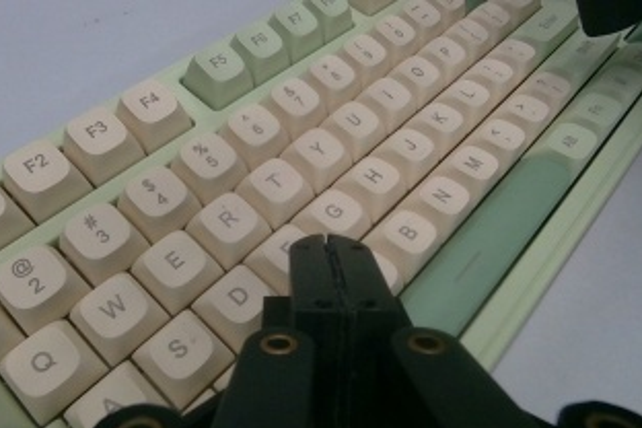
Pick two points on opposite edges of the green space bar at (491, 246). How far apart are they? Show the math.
Physical span ≈ 1.8 cm
Opposite edges: (463, 222), (511, 263)
Apparent span = sqrt((511 - 463)^2 + (263 - 222)^2) = 63 px
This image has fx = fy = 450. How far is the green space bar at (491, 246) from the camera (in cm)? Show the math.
Distance from the camera = focal length * physical span / apparent span = 450 * 1.8 / 63 = 12.9 cm
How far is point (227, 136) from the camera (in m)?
0.138
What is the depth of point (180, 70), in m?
0.158
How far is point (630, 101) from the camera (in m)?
0.171
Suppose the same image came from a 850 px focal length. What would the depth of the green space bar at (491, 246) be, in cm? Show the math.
Distance from the camera = focal length * physical span / apparent span = 850 * 1.8 / 63 = 24.3 cm
